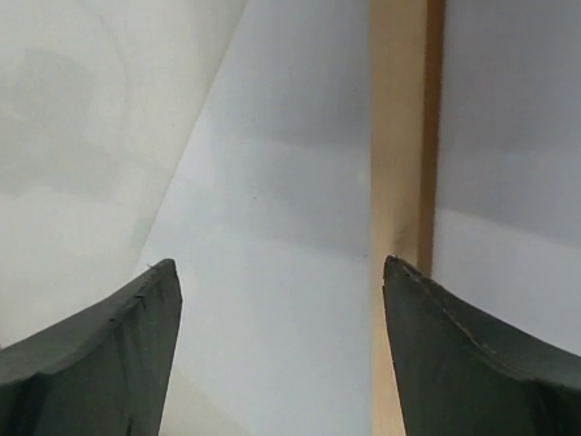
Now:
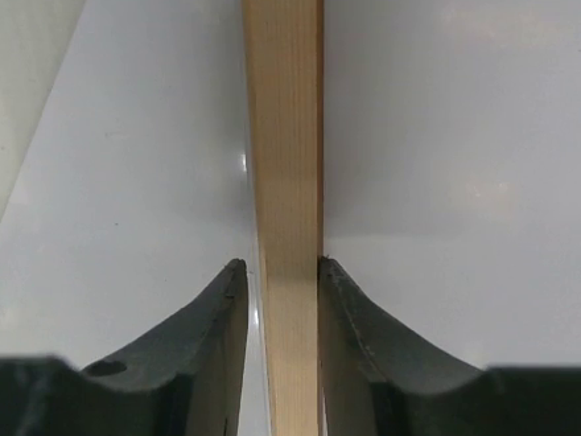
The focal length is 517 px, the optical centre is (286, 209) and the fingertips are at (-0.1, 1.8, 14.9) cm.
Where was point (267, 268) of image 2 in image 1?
[376, 251]
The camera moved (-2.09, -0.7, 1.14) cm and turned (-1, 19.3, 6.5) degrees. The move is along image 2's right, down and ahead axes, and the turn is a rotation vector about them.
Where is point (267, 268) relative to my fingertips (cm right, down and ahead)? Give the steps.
Match in image 1: (376, 251)
Lens distortion: small
Without the rotation = (376, 251) rotated by (1, -19.3, -6.5) degrees = (204, 241)
Parallax in x = 204 − 267 = -63 px
Pixels from centre = 204 − 286 = -82 px
Depth = (focal length × move right − pixels from centre × move ahead) ÷ parallax = (517 × (-2.09) − (-82) × 1.14) ÷ (-63) = (-1080.53 − (-93.48)) ÷ (-63) = -987.05 ÷ (-63) = 15.7 cm
Right of the camera = (x − centre x) × depth ÷ focal length = (267 − 286) × 15.7 ÷ 517 = -0.6 cm
Down from the camera = (y − centre y) × depth ÷ focal length = (268 − 209) × 15.7 ÷ 517 = 1.8 cm
From the fingertips = (right, down, depth) − fingertips = (-0.6, 1.8, 15.7) − (-0.1, 1.8, 14.9) = (-0.5, 0.0, 0.8) cm
Would closing now pinch that exact spot? yes
